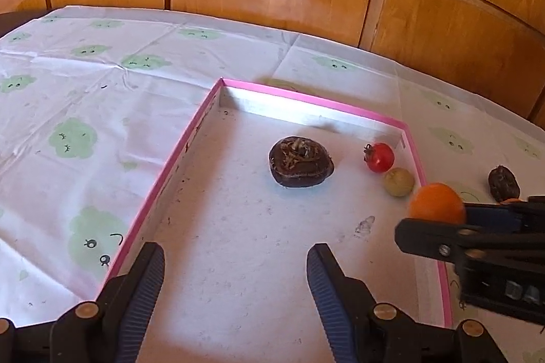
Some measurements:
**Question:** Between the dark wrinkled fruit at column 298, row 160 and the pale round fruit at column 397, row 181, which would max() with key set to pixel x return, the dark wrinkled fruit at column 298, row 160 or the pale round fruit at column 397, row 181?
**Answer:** the pale round fruit

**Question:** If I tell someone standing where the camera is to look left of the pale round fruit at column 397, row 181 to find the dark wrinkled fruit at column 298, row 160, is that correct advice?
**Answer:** yes

